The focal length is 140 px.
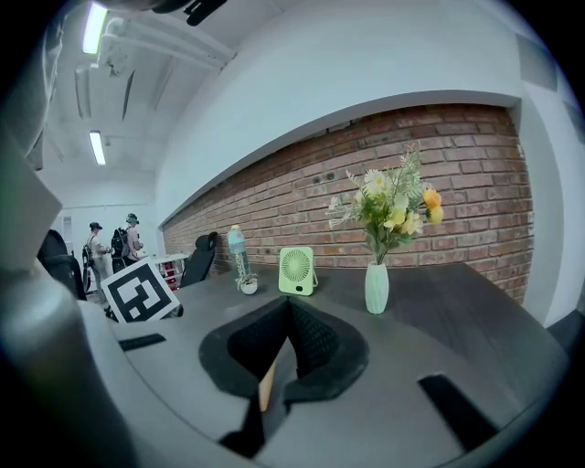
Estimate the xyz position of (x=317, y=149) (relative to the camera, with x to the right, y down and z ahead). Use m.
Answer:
(0.129, -0.411, 0.631)

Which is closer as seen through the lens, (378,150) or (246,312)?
(246,312)

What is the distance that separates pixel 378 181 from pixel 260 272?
702 mm

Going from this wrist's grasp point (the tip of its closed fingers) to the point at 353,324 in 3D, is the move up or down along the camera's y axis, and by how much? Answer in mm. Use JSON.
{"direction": "down", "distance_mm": 160}

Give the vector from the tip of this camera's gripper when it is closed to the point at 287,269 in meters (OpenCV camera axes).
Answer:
(-0.010, 0.086, 0.382)

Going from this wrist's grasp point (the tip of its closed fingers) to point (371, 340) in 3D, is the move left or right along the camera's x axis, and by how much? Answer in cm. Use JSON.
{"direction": "right", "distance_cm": 16.3}

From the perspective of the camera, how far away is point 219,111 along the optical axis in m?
0.852

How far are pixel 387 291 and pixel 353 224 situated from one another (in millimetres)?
364

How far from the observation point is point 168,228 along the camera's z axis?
2444 mm

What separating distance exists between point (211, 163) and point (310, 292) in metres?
1.124

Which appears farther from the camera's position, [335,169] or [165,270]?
[165,270]

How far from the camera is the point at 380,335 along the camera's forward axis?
20.8 cm

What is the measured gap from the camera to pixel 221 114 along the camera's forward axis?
2.742 ft

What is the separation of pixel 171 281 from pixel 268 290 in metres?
1.869

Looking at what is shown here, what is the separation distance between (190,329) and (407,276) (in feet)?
2.346

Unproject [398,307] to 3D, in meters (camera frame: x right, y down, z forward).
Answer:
(0.268, 0.195, 0.272)

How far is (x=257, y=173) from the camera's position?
855mm

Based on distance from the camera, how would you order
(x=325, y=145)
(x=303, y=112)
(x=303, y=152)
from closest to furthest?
1. (x=303, y=112)
2. (x=325, y=145)
3. (x=303, y=152)

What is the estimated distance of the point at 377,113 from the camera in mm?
452

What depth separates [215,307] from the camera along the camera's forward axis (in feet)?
1.315

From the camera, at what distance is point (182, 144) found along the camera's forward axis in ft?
4.434

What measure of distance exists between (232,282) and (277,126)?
2.631 feet

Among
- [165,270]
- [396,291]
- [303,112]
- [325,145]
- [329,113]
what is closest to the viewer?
[396,291]

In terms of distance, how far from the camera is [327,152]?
23.91 inches

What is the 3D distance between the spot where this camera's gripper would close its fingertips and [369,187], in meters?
0.199

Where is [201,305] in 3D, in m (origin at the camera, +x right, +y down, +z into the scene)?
(-0.327, 0.272, 0.411)
